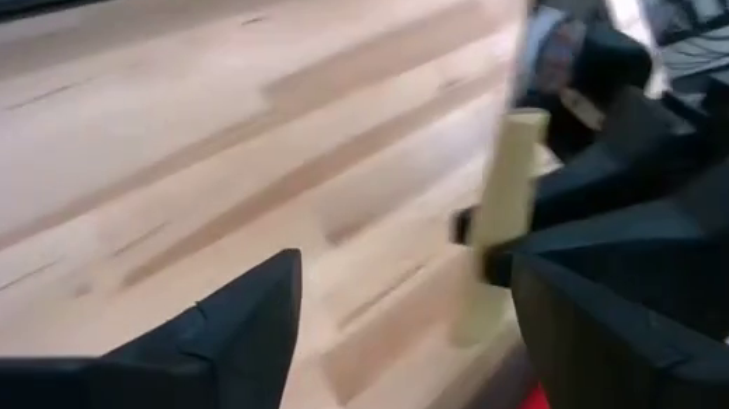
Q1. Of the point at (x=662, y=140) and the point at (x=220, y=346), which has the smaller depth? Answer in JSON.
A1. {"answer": "point at (x=220, y=346)"}

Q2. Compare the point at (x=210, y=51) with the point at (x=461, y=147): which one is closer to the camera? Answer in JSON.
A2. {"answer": "point at (x=210, y=51)"}

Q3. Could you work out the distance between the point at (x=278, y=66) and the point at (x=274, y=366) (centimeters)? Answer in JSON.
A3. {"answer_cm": 23.7}

